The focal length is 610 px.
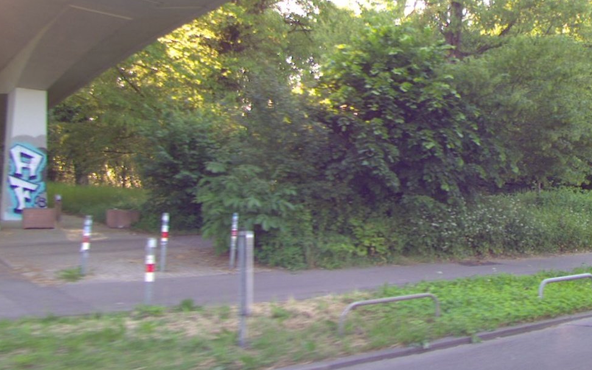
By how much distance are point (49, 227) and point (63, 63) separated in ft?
14.0

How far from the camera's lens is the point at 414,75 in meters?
13.1

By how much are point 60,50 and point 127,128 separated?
4.76 meters

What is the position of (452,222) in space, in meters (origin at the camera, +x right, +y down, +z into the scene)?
(3.45, 0.79, 13.01)

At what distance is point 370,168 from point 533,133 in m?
4.33

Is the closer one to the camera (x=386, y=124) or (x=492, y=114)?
(x=386, y=124)

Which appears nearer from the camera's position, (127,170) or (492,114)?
(492,114)

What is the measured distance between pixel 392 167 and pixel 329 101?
6.36ft

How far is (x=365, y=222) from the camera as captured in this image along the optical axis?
12379 mm

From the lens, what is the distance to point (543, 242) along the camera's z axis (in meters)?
15.6

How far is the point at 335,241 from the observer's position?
1170 cm

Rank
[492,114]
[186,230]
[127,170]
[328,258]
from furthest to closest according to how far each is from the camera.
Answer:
[127,170]
[186,230]
[492,114]
[328,258]

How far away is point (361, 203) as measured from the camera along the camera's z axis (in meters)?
12.7

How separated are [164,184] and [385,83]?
8.06 meters

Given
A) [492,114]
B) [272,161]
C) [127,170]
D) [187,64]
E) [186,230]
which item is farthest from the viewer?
[127,170]

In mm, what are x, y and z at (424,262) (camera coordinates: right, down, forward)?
(2716, 1566, 12498)

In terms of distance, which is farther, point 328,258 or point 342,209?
point 342,209

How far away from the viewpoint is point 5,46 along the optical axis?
1663 cm

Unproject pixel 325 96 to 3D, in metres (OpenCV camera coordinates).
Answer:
(0.67, -1.83, 12.96)

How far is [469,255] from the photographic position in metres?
13.5

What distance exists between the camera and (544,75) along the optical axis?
13.6 m

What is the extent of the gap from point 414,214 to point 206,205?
428cm

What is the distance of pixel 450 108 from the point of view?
12619 mm
